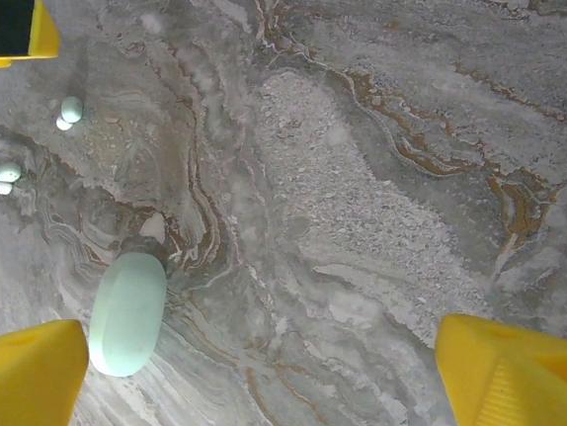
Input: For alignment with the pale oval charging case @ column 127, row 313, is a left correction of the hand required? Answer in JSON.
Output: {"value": true}
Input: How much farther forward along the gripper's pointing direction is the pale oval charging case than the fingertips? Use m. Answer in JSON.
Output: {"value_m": 0.071}
